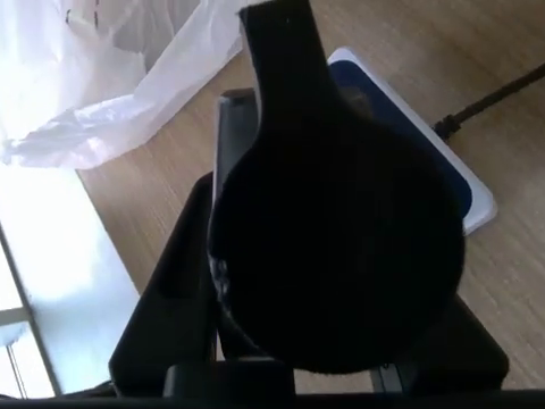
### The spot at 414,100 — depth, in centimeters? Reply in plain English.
In camera coordinates, the spot at 414,100 has a depth of 20.9 cm.

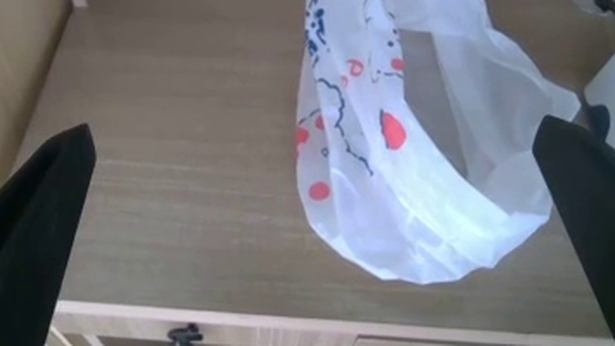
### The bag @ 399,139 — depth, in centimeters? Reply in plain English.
In camera coordinates, the bag @ 399,139 has a depth of 39.2 cm.

